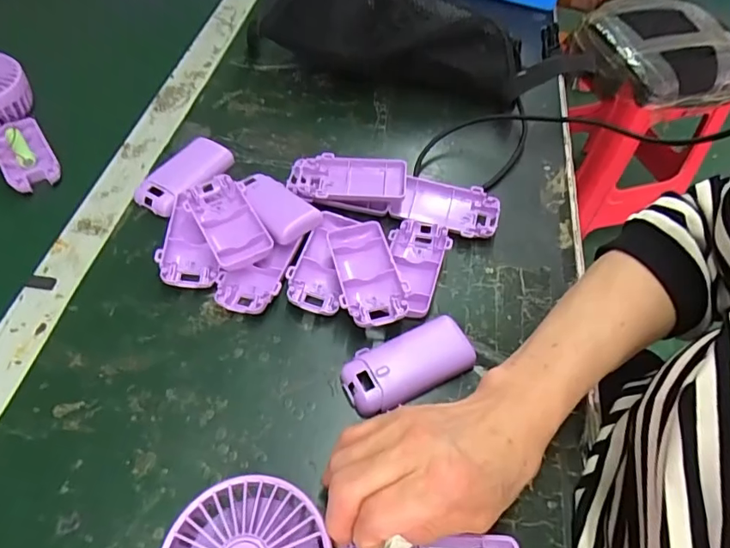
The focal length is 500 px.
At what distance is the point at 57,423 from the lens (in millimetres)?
326

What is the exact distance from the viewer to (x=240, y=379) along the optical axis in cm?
35.2

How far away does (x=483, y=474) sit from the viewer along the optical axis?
0.782 ft

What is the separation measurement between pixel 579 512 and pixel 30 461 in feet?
1.125

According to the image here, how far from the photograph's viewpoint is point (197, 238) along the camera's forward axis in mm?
411

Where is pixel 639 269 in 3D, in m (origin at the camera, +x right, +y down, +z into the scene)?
(0.176, -0.003, 0.318)

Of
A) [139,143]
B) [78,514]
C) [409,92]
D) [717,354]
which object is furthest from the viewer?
[409,92]

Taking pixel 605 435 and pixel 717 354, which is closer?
pixel 717 354

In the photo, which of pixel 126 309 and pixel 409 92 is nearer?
pixel 126 309

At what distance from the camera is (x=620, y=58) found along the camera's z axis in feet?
3.576

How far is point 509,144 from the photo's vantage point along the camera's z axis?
1.745 feet

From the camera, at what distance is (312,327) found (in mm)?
378

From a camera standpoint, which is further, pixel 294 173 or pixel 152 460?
pixel 294 173

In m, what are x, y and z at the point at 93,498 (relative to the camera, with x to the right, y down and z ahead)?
(-0.165, 0.136, 0.301)

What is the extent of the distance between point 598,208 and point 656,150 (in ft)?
0.639

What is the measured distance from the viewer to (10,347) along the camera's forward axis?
0.357m

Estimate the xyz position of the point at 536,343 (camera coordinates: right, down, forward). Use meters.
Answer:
(0.105, 0.043, 0.306)

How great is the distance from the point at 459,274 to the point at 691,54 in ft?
3.407

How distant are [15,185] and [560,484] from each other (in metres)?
0.520

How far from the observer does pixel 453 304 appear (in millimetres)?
398

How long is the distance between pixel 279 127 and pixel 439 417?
366 mm

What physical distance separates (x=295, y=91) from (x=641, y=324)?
1.435 feet

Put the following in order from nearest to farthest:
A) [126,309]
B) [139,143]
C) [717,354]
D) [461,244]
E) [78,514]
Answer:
[717,354] < [78,514] < [126,309] < [461,244] < [139,143]
